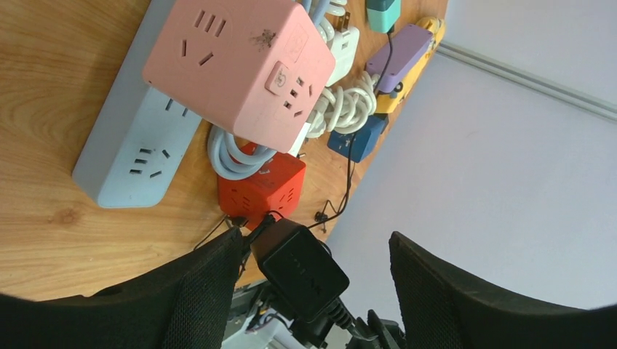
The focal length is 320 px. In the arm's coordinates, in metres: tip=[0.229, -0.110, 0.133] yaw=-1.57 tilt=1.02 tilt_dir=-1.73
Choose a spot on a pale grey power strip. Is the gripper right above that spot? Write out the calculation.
Pale grey power strip: pixel (134, 155)
Where the gripper would land: (172, 132)
Gap right in the image ≈ -0.024 m
Gap up in the image ≈ 0.005 m (measured parallel to the ground, though from here the point appears below the landing spot)
Image right, in the arm's axes = (cos(yaw), sin(yaw)) = (cos(-1.57), sin(-1.57)) = (0.001, -1.000)
Image up, in the arm's axes = (-sin(yaw), cos(yaw)) = (1.000, 0.001)
Move = gap right * image right + gap up * image up = -0.024 * (0.001, -1.000) + 0.005 * (1.000, 0.001) = (0.005, 0.024) m
Target = tip + move = (0.229, -0.110) + (0.005, 0.024) = (0.234, -0.086) m
Distance to move = sqrt(0.005^2 + 0.024^2) = 0.025 m
Lined up (within 0.02 m)? 0.025 >= 0.02, so no
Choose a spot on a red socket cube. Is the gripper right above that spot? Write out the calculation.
Red socket cube: pixel (263, 185)
Where the gripper would land: (172, 132)
Gap right in the image ≈ 0.037 m
Gap up in the image ≈ -0.092 m
Image right, in the arm's axes = (cos(yaw), sin(yaw)) = (cos(-1.57), sin(-1.57)) = (0.001, -1.000)
Image up, in the arm's axes = (-sin(yaw), cos(yaw)) = (1.000, 0.001)
Move = gap right * image right + gap up * image up = 0.037 * (0.001, -1.000) + (-0.092) * (1.000, 0.001) = (-0.092, -0.037) m
Target = tip + move = (0.229, -0.110) + (-0.092, -0.037) = (0.137, -0.147) m
Distance to move = sqrt((-0.092)^2 + (-0.037)^2) = 0.099 m
Lined up (within 0.02 m)? 0.099 >= 0.02, so no
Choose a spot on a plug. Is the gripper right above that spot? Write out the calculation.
Plug: pixel (298, 270)
Where the gripper would land: (172, 132)
Gap right in the image ≈ -0.024 m (measured parallel to the ground, though from here the point appears right of the landing spot)
Gap up in the image ≈ -0.004 m
Image right, in the arm's axes = (cos(yaw), sin(yaw)) = (cos(-1.57), sin(-1.57)) = (0.001, -1.000)
Image up, in the arm's axes = (-sin(yaw), cos(yaw)) = (1.000, 0.001)
Move = gap right * image right + gap up * image up = -0.024 * (0.001, -1.000) + (-0.004) * (1.000, 0.001) = (-0.004, 0.024) m
Target = tip + move = (0.229, -0.110) + (-0.004, 0.024) = (0.225, -0.086) m
Distance to move = sqrt((-0.004)^2 + 0.024^2) = 0.024 m
Lined up (within 0.02 m)? 0.024 >= 0.02, so no
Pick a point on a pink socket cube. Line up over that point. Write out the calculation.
Pink socket cube: pixel (241, 65)
Where the gripper would land: (172, 132)
Gap right in the image ≈ 0.018 m
Gap up in the image ≈ 0.055 m
Image right, in the arm's axes = (cos(yaw), sin(yaw)) = (cos(-1.57), sin(-1.57)) = (0.001, -1.000)
Image up, in the arm's axes = (-sin(yaw), cos(yaw)) = (1.000, 0.001)
Move = gap right * image right + gap up * image up = 0.018 * (0.001, -1.000) + 0.055 * (1.000, 0.001) = (0.055, -0.018) m
Target = tip + move = (0.229, -0.110) + (0.055, -0.018) = (0.284, -0.128) m
Distance to move = sqrt(0.055^2 + (-0.018)^2) = 0.058 m
Lined up before moving (within 0.02 m)? 0.058 >= 0.02, so no
